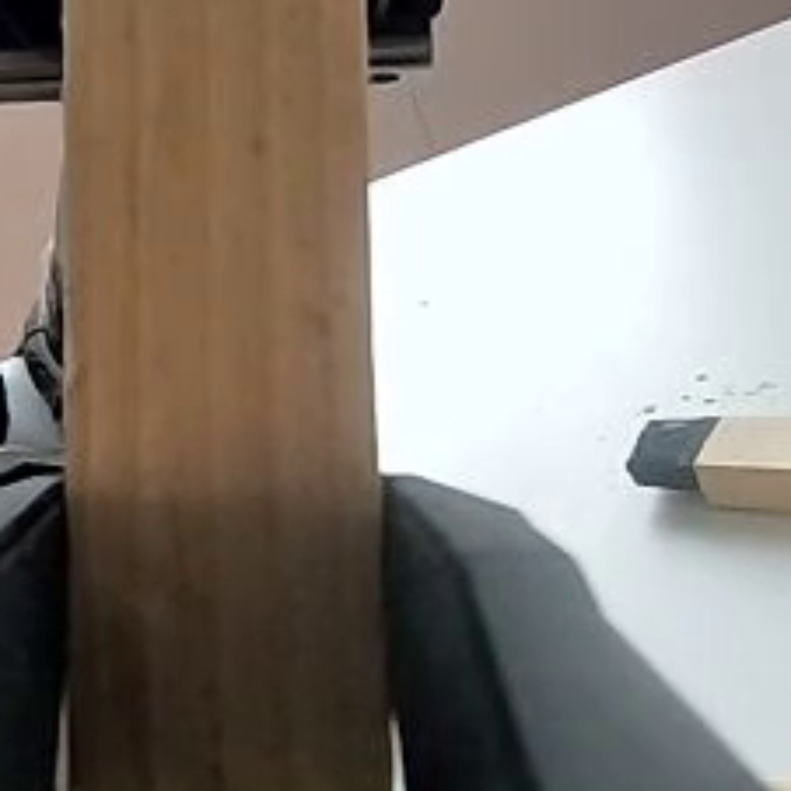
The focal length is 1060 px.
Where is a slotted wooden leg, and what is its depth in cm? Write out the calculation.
Position in the image: (218, 43)
Edge pixels: (72, 287), (366, 280)
Apparent span = √((366 − 72)² + (287 − 280)²) = 294 px
True span ≈ 2.9 cm
Distance from the camera = focal length × true span / apparent span = 1060 × 2.9 / 294 = 10.5 cm
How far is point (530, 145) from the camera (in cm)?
81.4
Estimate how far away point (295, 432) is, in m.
0.10
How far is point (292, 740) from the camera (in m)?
0.10
